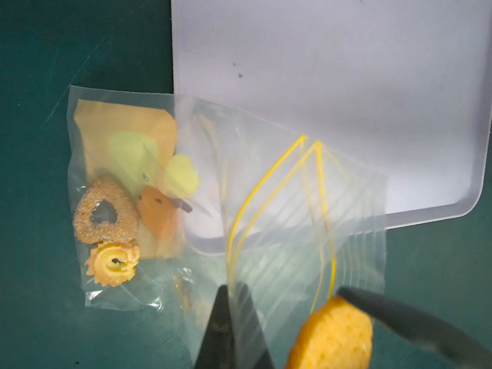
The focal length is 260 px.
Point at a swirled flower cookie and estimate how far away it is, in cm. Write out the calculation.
Pixel: (112, 265)
Opposite edges: (87, 265), (136, 264)
Size in the image = sqrt((136 - 87)^2 + (265 - 264)^2) = 49 px
Real size ≈ 3.7 cm
Distance = focal length * real size / size in the image = 260 * 3.7 / 49 = 19.6 cm
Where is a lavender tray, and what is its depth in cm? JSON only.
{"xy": [346, 33], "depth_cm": 25.7}
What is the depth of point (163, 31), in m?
0.211
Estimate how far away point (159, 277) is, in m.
0.228
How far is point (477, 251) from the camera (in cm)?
36.0
